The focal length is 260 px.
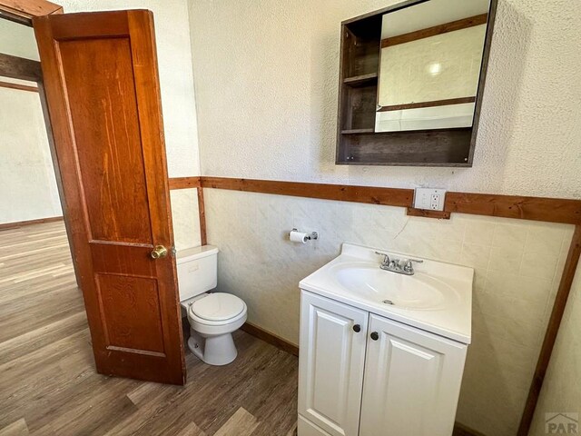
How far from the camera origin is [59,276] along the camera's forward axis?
308 cm

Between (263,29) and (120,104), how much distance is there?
96cm

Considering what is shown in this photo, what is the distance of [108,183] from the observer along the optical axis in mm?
1444

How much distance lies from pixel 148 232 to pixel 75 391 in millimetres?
1140

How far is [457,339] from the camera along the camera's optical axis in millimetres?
847

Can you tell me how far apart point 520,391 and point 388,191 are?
43.1 inches

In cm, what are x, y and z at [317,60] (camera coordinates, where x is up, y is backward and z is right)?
(89, -147, 15)

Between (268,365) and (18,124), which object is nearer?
(268,365)

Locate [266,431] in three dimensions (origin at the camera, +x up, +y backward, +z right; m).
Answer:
(-1.16, -1.42, -0.13)

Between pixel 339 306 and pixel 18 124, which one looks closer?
pixel 339 306

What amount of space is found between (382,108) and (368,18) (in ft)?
1.31

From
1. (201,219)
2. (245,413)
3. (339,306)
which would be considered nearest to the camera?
(339,306)

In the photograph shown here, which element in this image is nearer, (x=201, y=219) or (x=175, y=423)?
(x=175, y=423)

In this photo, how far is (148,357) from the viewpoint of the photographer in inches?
65.9

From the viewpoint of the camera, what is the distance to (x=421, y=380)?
94cm

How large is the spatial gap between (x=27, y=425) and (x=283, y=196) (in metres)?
1.90

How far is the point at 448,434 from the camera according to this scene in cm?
93

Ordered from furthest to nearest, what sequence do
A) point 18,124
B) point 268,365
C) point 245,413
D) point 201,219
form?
point 18,124 → point 201,219 → point 268,365 → point 245,413

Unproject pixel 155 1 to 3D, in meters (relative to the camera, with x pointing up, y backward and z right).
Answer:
(1.46, -1.75, -0.91)

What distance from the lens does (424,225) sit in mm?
1289

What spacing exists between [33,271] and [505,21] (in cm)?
476

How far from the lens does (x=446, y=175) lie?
3.95 feet

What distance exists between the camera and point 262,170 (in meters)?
1.81
